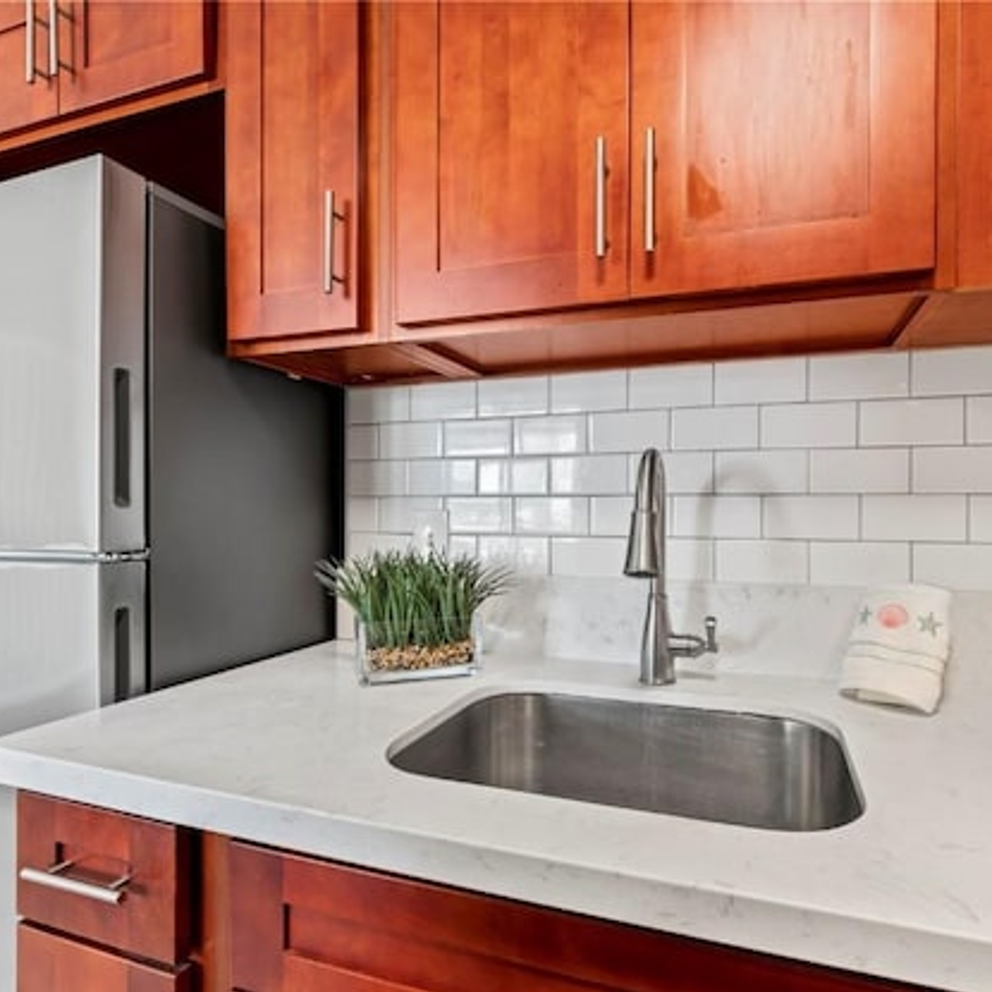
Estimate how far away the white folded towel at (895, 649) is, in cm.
98.7
